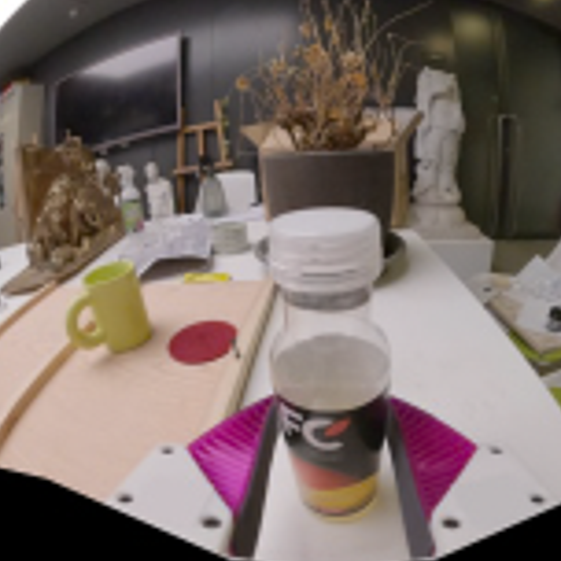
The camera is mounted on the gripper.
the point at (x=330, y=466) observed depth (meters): 0.12
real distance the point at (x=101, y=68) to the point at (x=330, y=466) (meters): 3.32
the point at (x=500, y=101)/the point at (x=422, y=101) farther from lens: point at (x=500, y=101)
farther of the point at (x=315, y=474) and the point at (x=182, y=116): point at (x=182, y=116)
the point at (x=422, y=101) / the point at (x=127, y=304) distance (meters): 2.22
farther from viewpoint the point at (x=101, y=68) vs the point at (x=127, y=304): point at (x=101, y=68)
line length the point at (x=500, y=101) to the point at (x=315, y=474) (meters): 3.37
